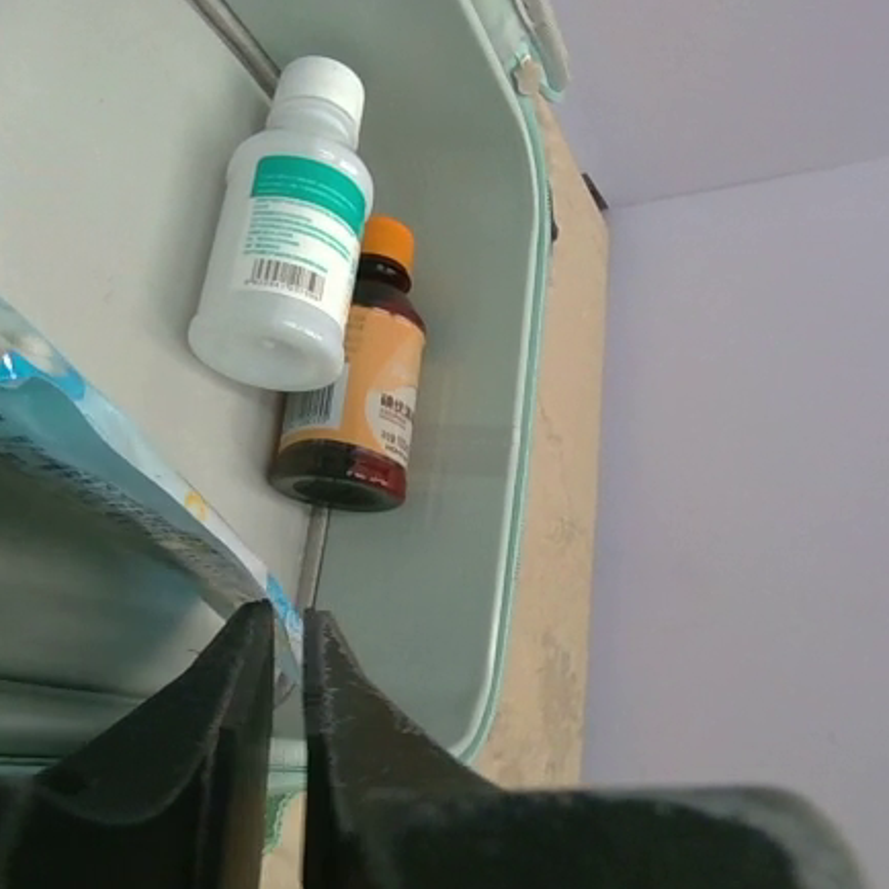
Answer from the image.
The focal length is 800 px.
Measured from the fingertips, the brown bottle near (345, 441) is 0.109 m away.
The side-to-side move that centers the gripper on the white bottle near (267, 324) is 0.008 m left.
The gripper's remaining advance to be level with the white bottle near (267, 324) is 0.097 m.
